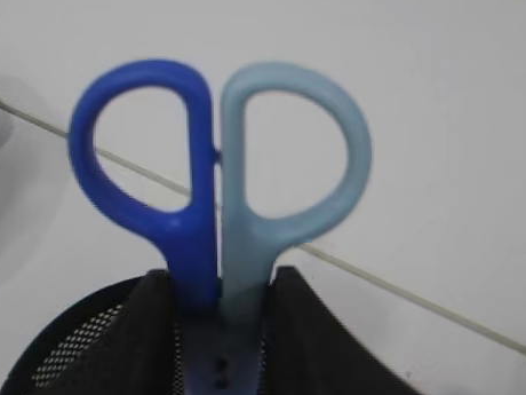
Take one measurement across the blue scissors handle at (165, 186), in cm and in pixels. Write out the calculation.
Actual span: about 2.5 cm
Edge pixels: (82, 188), (212, 186)
Apparent span = sqrt((212 - 82)^2 + (188 - 186)^2) = 130 px
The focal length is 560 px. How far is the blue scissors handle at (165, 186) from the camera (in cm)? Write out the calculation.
Depth = focal length * actual span / apparent span = 560 * 2.5 / 130 = 10.8 cm
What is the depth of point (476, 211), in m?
0.304
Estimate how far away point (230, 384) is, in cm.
12.0
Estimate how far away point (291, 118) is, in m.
0.356
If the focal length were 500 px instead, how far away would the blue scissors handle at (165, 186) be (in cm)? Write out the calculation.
Depth = focal length * actual span / apparent span = 500 * 2.5 / 130 = 9.6 cm
